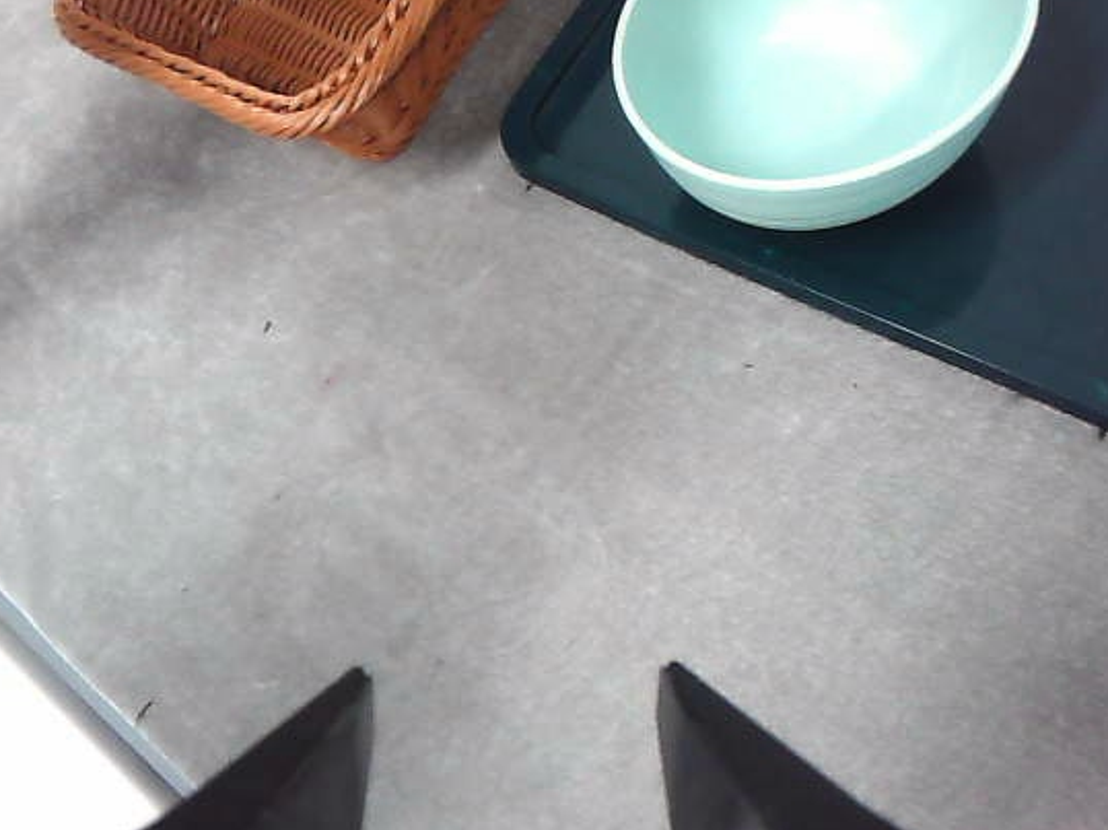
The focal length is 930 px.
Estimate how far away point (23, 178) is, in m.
0.470
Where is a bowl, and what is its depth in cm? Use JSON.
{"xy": [826, 95], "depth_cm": 32.8}
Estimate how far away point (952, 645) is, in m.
0.262
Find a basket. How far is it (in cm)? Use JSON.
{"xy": [279, 44], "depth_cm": 42.5}
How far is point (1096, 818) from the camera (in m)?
0.238
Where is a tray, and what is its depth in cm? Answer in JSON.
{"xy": [1051, 291], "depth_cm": 28.2}
